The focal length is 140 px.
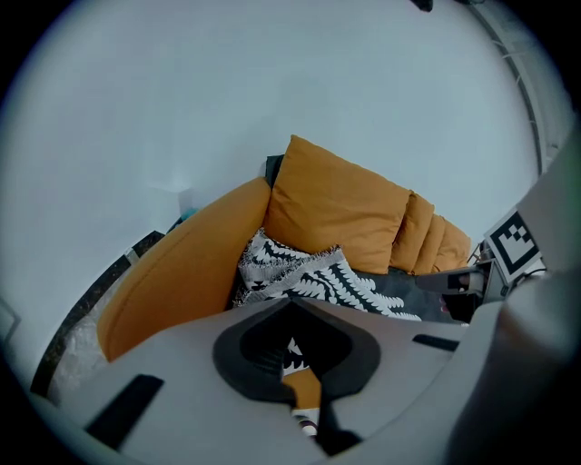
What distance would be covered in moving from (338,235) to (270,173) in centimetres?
33.3

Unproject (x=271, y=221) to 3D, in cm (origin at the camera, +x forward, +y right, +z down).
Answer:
(44.4, -5.9, -3.3)

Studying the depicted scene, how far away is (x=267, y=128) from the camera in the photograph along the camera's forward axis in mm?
486

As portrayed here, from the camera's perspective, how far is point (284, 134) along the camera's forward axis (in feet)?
1.633

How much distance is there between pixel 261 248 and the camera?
1.120 feet

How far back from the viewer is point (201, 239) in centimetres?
16.9

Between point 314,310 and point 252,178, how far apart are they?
61.6 centimetres

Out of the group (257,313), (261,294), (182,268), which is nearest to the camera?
(257,313)

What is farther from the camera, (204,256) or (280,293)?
(280,293)

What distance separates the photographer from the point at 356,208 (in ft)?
1.343

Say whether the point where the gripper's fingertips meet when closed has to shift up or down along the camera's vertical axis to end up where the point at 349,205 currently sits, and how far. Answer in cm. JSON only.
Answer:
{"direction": "up", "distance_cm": 13.4}

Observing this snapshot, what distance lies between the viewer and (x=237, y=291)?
0.254 metres

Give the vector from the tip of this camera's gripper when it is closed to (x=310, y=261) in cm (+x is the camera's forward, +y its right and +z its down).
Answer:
(28.3, 5.1, 3.4)

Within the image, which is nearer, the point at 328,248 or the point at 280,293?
the point at 280,293

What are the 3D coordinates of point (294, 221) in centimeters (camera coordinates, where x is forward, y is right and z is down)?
(42.2, 1.5, -3.2)

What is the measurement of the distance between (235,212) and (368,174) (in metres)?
0.441

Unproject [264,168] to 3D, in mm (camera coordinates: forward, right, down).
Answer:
(568, -111, -278)

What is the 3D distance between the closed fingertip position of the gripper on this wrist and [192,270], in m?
0.125

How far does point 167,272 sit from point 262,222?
34.9 centimetres

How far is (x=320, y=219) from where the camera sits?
41.2cm

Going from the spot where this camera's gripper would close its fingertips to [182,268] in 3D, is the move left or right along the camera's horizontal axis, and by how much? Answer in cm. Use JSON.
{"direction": "left", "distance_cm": 12.7}

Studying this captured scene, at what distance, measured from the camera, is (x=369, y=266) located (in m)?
0.423

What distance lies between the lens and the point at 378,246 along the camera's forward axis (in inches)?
16.53

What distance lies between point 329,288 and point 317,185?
29.6 centimetres

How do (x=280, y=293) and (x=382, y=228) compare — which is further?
(x=382, y=228)

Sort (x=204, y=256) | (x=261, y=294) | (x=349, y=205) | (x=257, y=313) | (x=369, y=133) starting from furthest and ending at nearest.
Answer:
(x=369, y=133), (x=349, y=205), (x=261, y=294), (x=204, y=256), (x=257, y=313)

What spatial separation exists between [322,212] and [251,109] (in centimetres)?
52.3
